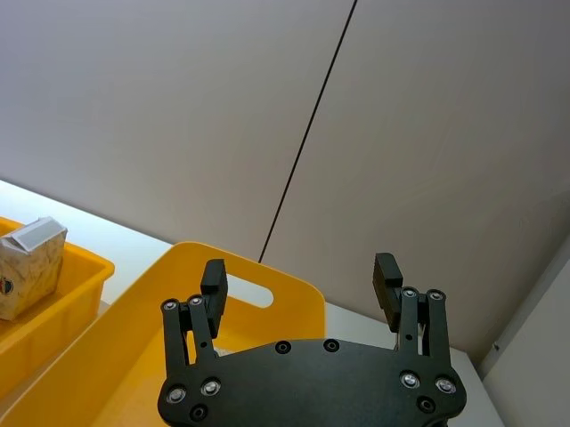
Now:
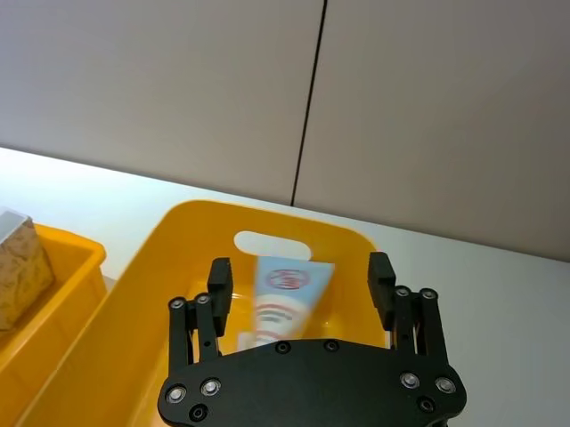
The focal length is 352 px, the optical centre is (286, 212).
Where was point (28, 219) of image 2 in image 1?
[65, 230]
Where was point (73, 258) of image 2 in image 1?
[85, 271]
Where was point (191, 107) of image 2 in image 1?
[195, 182]
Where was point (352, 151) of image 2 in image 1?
[311, 237]
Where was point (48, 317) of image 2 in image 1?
[67, 304]
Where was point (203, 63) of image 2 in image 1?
[215, 153]
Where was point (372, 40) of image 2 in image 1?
[336, 162]
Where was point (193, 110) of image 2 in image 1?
[196, 185]
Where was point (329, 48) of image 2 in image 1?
[307, 161]
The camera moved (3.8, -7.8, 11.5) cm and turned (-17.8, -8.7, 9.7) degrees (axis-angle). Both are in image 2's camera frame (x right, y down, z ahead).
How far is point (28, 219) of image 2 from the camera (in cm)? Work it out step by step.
In image 1: (65, 230)
Lens distortion: small
With the camera's turn undone = (65, 230) rotated by (17.8, 8.7, -9.7) degrees = (127, 153)
Disparity in x = 127 - 28 = 99 px
Pixels from centre = 127 - 286 = -159 px
Depth = (focal length * move right - pixels from centre * move ahead) / disparity = (352 * 3.8 - (-159) * 11.5) / 99 = (1337.6 - (-1828.5)) / 99 = 3166.1 / 99 = 32.0 cm
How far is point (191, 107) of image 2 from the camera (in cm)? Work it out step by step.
In image 1: (195, 182)
Lens distortion: small
With the camera's turn undone = (195, 182) rotated by (17.8, 8.7, -9.7) degrees = (233, 81)
Disparity in x = 233 - 191 = 42 px
Pixels from centre = 233 - 286 = -53 px
Depth = (focal length * move right - pixels from centre * move ahead) / disparity = (352 * 3.8 - (-53) * 11.5) / 42 = (1337.6 - (-609.5)) / 42 = 1947.1 / 42 = 46.4 cm
